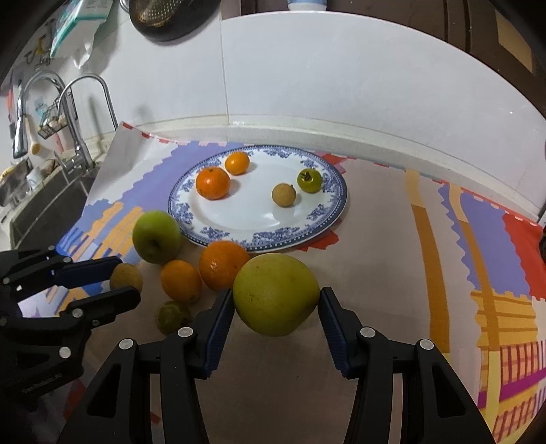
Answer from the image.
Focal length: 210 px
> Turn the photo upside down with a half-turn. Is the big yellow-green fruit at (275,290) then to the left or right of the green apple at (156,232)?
left
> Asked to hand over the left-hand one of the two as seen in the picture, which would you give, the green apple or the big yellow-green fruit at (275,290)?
the green apple
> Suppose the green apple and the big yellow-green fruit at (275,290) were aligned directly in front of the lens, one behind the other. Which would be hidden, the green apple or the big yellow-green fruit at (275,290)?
the green apple
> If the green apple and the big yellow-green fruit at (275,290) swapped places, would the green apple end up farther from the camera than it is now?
no
